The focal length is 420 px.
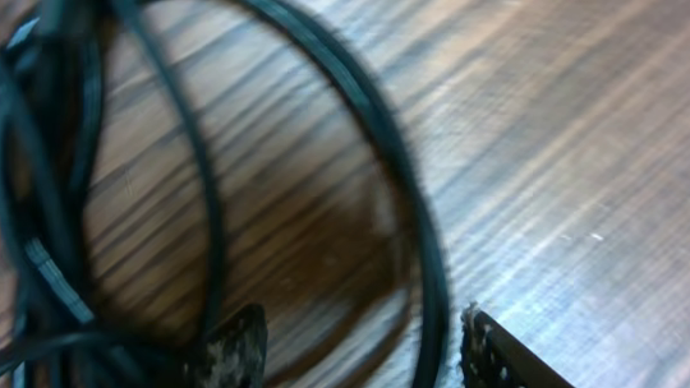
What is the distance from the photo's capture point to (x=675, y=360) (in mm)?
126

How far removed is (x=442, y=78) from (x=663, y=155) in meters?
0.07

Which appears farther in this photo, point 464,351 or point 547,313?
point 547,313

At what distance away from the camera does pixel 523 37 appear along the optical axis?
110 millimetres

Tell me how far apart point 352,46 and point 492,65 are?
3.9 centimetres

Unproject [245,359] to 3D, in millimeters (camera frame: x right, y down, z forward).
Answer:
(-19, 31, 81)

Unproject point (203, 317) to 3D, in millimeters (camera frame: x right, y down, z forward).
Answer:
(-37, 32, 113)

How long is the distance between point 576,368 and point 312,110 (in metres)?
0.11

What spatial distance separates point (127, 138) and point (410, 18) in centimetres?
7.8

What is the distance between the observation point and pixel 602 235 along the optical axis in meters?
0.12

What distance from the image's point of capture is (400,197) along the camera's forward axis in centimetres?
11.3

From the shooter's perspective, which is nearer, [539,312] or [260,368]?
[260,368]

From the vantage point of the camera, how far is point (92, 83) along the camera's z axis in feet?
0.34

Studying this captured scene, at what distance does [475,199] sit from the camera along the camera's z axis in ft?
0.38

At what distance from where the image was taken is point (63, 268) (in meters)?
0.10

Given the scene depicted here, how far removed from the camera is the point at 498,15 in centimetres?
10.8

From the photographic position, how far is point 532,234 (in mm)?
117

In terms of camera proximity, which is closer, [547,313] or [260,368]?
[260,368]

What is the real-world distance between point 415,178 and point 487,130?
0.02m

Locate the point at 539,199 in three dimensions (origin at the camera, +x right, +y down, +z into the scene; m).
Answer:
(0.056, 0.002, 0.116)

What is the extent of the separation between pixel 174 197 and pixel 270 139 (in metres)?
0.03
